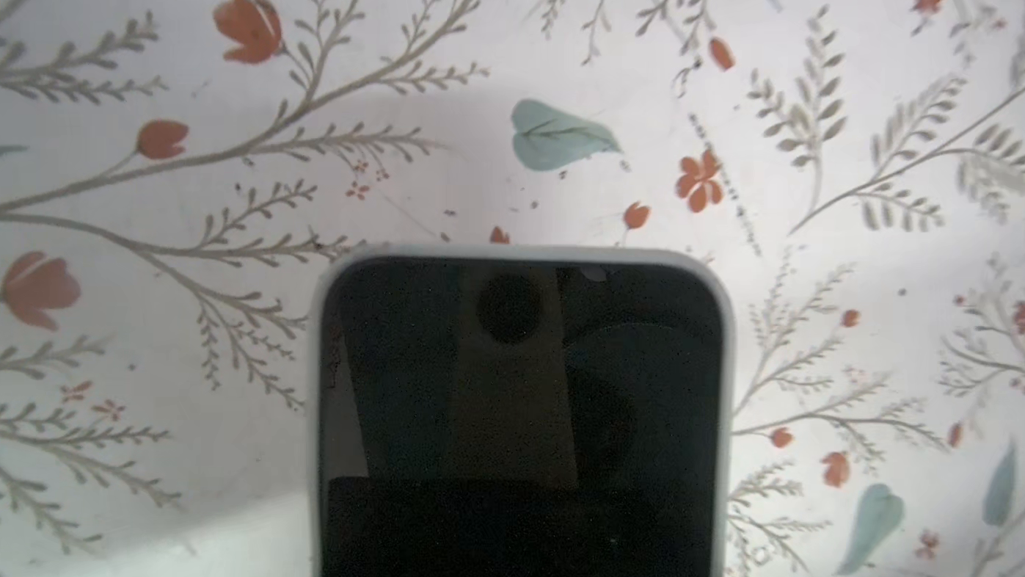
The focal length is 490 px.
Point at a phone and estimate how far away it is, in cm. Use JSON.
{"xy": [437, 503], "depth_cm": 7.9}
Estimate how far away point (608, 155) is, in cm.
13.5
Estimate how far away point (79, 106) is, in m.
0.107
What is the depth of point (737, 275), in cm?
14.5
